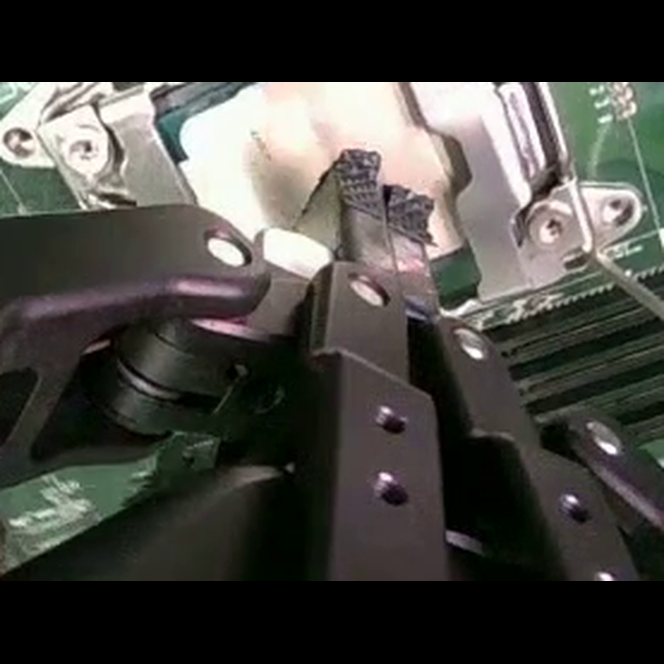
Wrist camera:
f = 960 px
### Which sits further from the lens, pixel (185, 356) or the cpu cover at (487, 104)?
The cpu cover at (487, 104).

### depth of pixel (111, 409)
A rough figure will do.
0.11 meters.

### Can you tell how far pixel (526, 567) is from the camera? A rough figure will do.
0.09 meters.

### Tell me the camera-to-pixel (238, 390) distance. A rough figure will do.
0.11 meters.

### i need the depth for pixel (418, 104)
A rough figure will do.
0.15 meters.

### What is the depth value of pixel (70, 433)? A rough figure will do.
0.10 meters.

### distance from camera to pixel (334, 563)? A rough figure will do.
0.07 meters.

